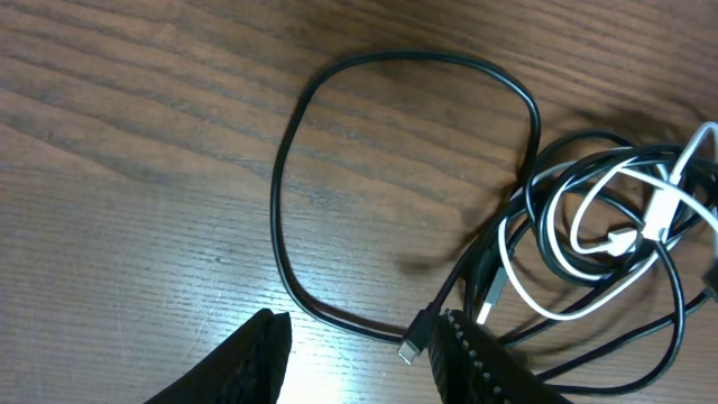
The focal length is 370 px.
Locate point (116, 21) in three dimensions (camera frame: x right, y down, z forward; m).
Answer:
(-0.104, -0.076, 0.152)

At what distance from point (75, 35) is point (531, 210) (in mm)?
221

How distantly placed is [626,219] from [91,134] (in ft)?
0.914

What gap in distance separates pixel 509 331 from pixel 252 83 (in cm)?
19.3

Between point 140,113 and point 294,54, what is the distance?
2.88 inches

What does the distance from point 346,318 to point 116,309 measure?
0.372 ft

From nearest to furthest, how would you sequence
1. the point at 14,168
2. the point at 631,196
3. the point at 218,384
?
the point at 218,384 < the point at 14,168 < the point at 631,196

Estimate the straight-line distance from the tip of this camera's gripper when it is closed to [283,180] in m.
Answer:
0.099

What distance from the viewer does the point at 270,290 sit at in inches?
7.29

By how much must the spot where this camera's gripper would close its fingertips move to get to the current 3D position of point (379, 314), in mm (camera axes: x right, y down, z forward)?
(11, 27, 101)

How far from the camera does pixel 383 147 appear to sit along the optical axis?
17.9 cm

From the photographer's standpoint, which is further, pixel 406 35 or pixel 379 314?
pixel 379 314

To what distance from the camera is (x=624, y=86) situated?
19.1cm

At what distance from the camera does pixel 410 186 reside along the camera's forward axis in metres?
0.185

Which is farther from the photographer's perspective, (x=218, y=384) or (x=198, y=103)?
(x=198, y=103)

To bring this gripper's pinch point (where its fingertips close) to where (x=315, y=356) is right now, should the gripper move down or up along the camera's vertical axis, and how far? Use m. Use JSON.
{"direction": "down", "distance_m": 0.049}

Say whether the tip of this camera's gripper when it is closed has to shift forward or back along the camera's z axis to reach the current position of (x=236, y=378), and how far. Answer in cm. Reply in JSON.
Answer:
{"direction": "back", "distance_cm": 2.9}

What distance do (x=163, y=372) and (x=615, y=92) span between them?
0.278m

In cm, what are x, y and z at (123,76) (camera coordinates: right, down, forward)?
(-10.3, -5.5, 15.7)

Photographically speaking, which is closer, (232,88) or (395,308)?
(232,88)

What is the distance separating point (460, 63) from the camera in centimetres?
17.5

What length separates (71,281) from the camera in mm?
170

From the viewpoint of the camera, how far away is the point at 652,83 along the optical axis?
193 mm

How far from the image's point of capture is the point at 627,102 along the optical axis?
0.193 m

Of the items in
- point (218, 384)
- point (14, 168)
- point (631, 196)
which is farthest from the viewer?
point (631, 196)

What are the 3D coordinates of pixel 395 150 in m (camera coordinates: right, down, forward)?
(0.017, -0.025, 0.180)

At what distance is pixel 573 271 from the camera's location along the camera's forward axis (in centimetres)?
19.8
